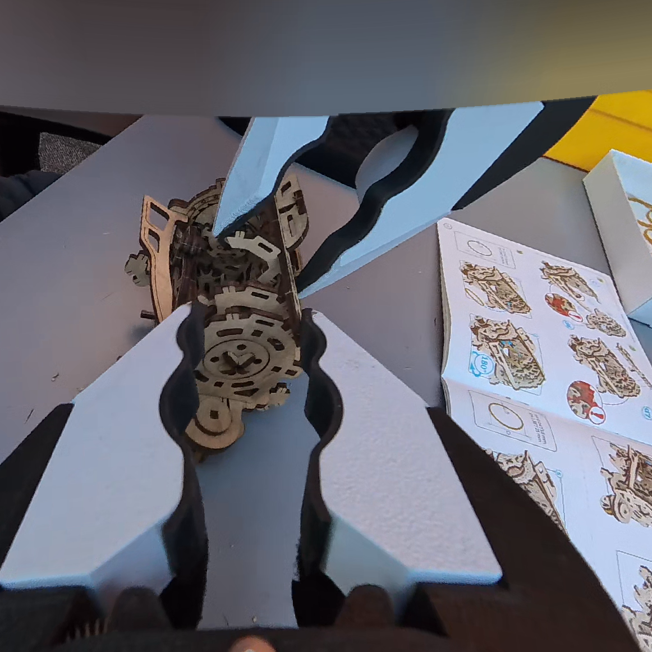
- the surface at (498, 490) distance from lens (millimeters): 79
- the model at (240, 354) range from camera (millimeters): 159
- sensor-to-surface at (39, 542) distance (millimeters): 60
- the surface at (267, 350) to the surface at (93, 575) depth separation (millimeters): 104
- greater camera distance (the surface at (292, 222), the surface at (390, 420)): surface at (292, 222)
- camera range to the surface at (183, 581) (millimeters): 155
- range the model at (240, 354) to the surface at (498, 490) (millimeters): 101
